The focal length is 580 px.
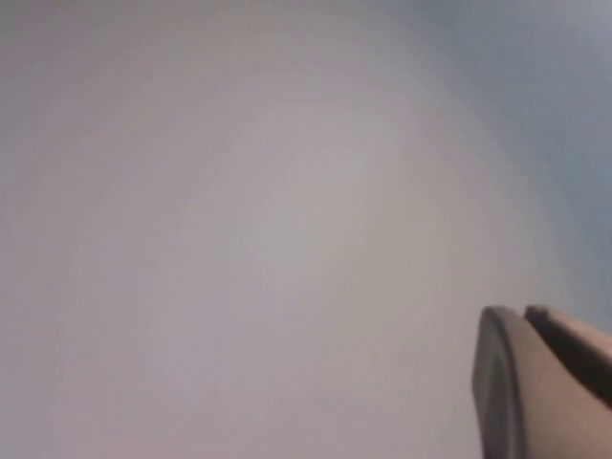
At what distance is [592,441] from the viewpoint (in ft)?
0.201

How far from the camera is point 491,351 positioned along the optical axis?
0.337ft

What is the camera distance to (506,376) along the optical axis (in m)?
0.084

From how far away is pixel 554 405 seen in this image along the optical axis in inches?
2.85

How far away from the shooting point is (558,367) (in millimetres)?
85

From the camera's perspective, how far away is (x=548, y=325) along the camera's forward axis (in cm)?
10.2

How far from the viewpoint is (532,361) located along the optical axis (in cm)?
8.6
